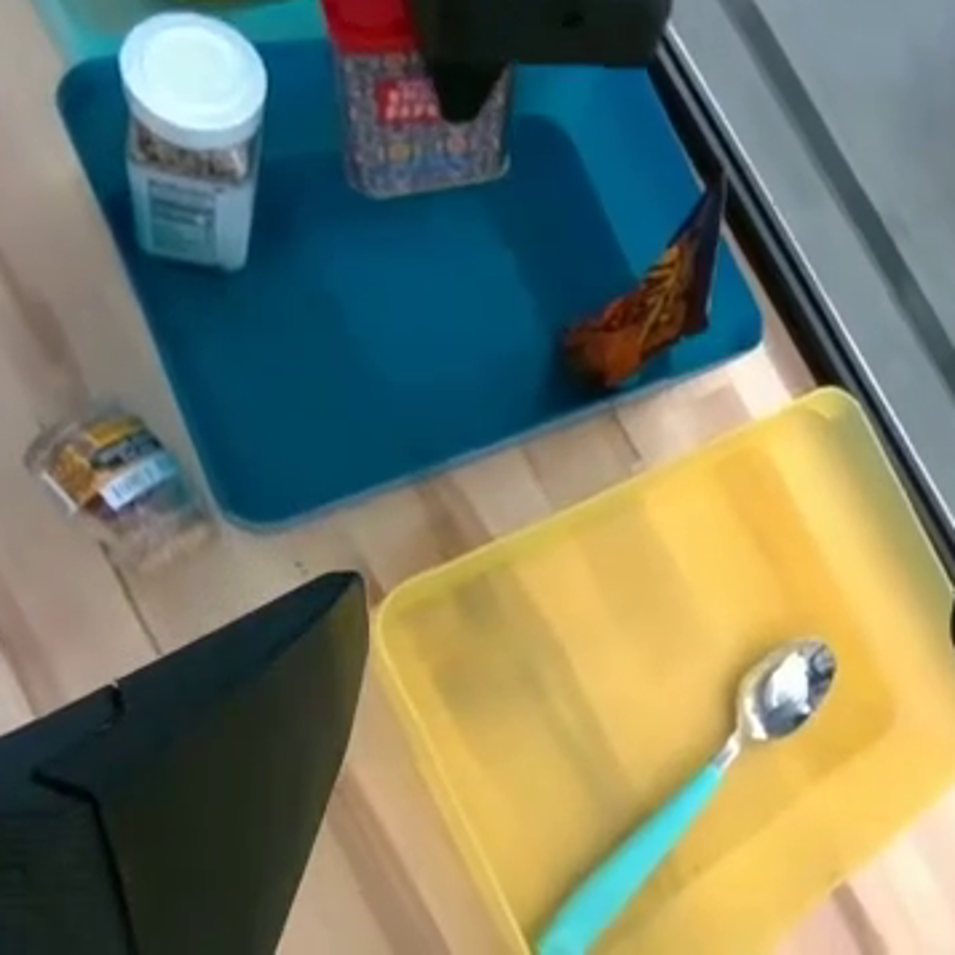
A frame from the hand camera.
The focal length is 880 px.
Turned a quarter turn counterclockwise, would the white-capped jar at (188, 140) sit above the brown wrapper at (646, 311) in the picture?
no
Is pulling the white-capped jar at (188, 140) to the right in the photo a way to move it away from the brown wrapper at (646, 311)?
no
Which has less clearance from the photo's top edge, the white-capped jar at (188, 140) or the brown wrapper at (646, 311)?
the white-capped jar
